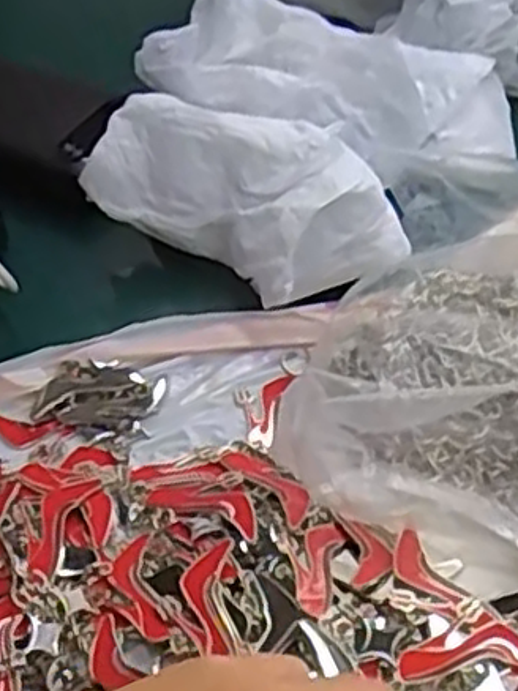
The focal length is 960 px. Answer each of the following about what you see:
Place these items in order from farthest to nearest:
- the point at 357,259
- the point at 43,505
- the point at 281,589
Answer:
1. the point at 357,259
2. the point at 43,505
3. the point at 281,589

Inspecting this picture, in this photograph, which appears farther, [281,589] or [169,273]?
[169,273]

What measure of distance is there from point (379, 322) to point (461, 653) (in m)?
0.130

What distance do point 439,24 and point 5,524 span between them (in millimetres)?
315

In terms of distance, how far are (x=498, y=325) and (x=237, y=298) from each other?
0.374 feet

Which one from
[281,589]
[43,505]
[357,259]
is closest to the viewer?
[281,589]

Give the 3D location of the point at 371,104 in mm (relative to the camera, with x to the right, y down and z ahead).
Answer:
(51, -110, 455)

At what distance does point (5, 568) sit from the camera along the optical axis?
12.80 inches

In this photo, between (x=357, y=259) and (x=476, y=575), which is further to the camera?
(x=357, y=259)

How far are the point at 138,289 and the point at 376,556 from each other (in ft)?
0.545

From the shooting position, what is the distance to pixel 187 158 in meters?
0.424

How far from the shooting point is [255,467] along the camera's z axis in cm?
36.2

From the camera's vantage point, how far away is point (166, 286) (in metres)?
0.423

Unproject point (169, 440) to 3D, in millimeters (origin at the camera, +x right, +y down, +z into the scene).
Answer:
(-35, 38, 377)

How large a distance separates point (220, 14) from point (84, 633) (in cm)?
31.2

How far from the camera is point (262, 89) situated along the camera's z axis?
462mm

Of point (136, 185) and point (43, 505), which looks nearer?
point (43, 505)

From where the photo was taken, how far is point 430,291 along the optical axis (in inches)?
14.75

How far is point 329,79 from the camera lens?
18.27 inches

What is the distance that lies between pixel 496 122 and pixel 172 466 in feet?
0.752

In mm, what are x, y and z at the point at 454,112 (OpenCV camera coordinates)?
(89, -106, 457)

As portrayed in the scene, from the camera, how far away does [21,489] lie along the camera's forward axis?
13.97 inches

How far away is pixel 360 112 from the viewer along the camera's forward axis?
45.8 cm
